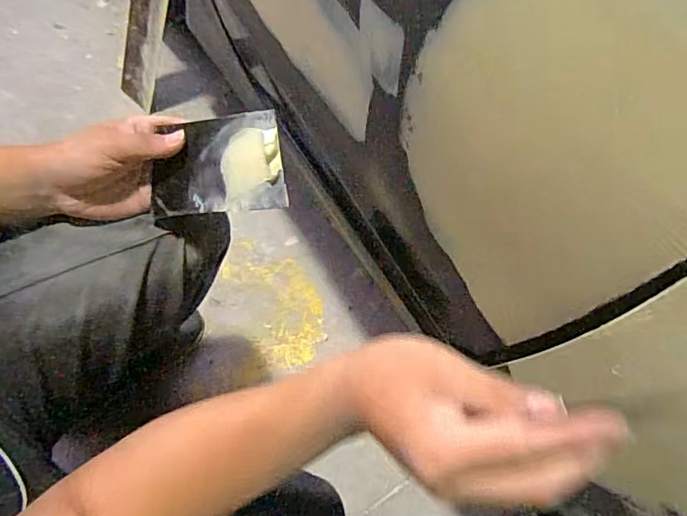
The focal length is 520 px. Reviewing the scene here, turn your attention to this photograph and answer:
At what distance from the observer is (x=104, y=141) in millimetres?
401

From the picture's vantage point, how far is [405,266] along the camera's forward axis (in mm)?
601

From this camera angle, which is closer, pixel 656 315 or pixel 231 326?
pixel 656 315

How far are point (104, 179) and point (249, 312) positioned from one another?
0.52 m

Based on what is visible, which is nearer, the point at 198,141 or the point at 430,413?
the point at 430,413

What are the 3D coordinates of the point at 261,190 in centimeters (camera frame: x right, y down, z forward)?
(-6.5, -5.4, 41.0)

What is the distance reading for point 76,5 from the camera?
1.14m

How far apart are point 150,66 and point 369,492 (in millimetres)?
849

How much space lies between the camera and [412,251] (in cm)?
57.2

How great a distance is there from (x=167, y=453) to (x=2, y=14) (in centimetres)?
118.1

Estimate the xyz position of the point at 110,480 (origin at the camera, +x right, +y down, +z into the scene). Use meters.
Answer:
(-0.157, 0.150, 0.348)

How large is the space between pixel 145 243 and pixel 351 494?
0.53 metres

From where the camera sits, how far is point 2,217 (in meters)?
0.43

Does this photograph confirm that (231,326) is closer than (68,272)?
No

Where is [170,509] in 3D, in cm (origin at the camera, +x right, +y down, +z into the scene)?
(-11.3, 16.4, 33.6)

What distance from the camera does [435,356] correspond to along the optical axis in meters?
0.28

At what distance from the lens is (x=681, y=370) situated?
0.864 feet

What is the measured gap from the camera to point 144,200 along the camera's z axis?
1.453 ft

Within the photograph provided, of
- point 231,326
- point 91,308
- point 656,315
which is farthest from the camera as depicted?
point 231,326

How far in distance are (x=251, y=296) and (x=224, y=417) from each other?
1.930ft

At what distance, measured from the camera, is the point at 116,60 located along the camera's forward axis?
111.0 centimetres

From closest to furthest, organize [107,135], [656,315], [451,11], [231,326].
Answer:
1. [656,315]
2. [451,11]
3. [107,135]
4. [231,326]

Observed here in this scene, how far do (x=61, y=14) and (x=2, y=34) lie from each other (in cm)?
12.6
